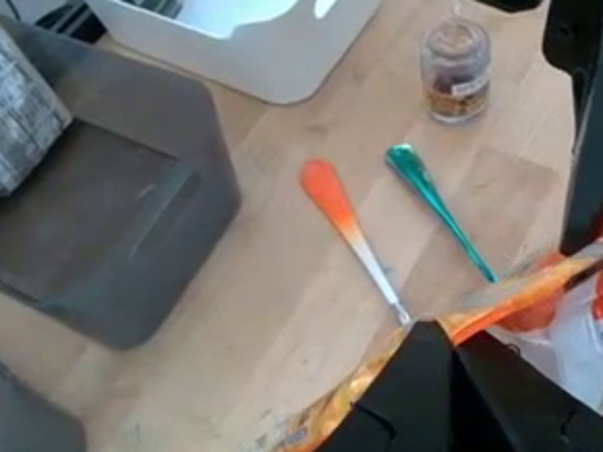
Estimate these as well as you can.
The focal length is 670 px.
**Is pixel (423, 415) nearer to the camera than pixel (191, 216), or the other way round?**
pixel (423, 415)

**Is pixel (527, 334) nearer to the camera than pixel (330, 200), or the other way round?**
pixel (527, 334)

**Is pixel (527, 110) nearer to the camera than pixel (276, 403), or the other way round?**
pixel (276, 403)

